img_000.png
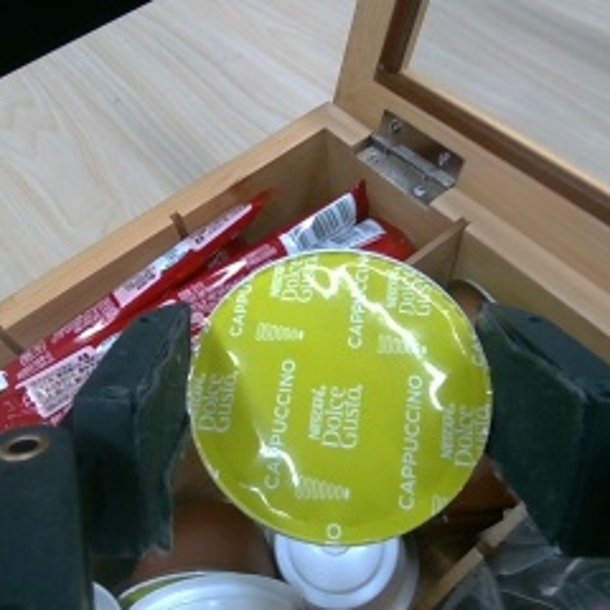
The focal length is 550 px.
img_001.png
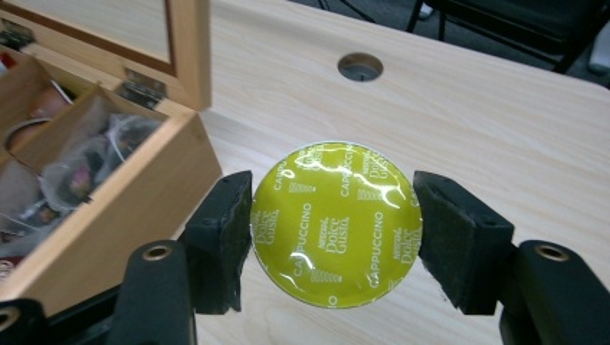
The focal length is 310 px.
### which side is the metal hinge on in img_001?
left

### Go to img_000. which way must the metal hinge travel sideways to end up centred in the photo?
left

